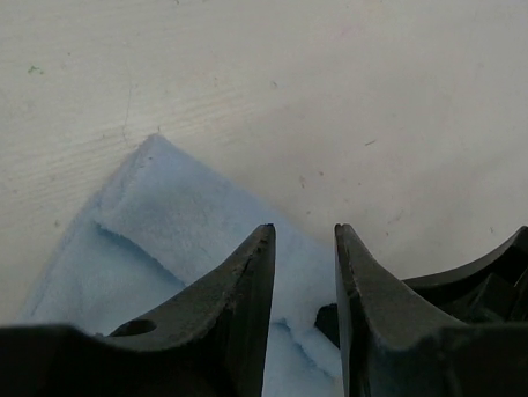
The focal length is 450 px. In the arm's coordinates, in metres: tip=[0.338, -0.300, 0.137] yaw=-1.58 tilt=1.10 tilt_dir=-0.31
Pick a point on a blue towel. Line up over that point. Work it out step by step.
Blue towel: pixel (168, 217)
Going straight down, the gripper lands at: (217, 233)
Offset right in the image ≈ -0.025 m
Offset up in the image ≈ 0.008 m
Image right, in the arm's axes = (cos(yaw), sin(yaw)) = (cos(-1.58), sin(-1.58)) = (-0.009, -1.000)
Image up, in the arm's axes = (-sin(yaw), cos(yaw)) = (1.000, -0.009)
Move = offset right * image right + offset up * image up = -0.025 * (-0.009, -1.000) + 0.008 * (1.000, -0.009) = (0.008, 0.025) m
Goal = tip + move = (0.338, -0.300) + (0.008, 0.025) = (0.346, -0.275) m
Length of the move = sqrt(0.008^2 + 0.025^2) = 0.026 m
Lined up before the move (within 0.02 m)? 0.026 >= 0.02, so no
